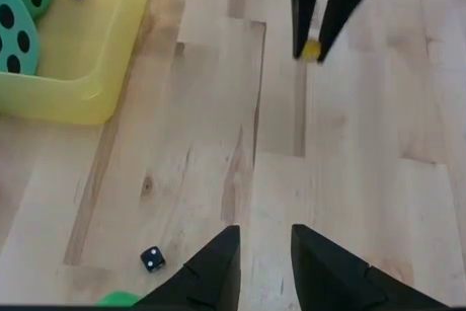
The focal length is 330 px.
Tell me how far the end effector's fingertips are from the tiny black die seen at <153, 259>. 141 mm.
